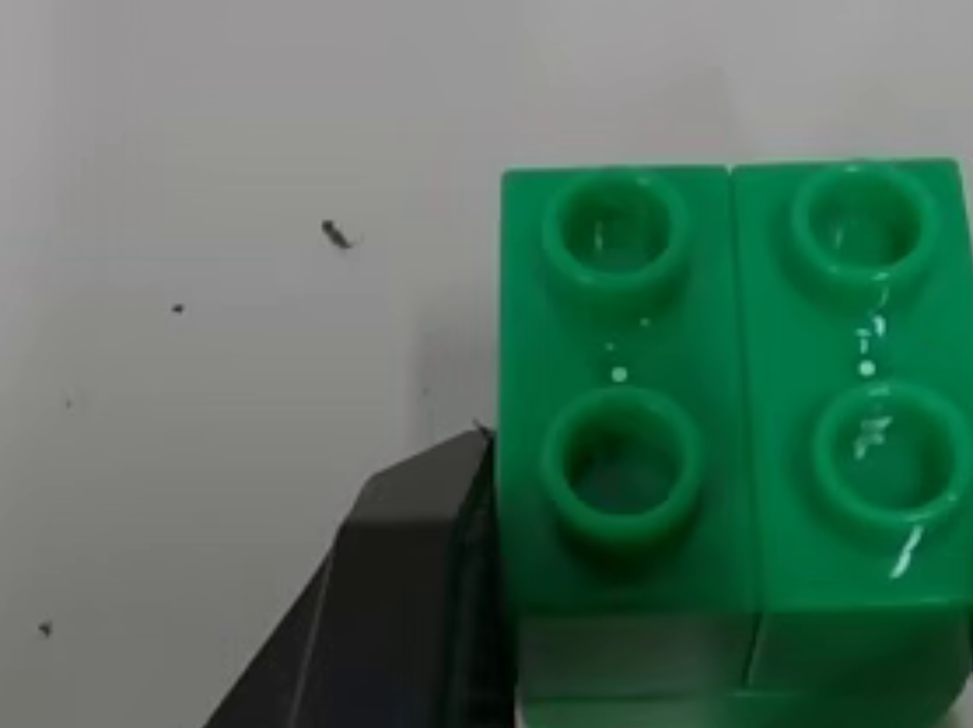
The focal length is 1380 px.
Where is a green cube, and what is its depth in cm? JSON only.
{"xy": [880, 467], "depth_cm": 8.6}
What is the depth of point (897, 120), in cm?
13.3
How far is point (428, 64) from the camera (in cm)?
14.5
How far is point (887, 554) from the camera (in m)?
0.08
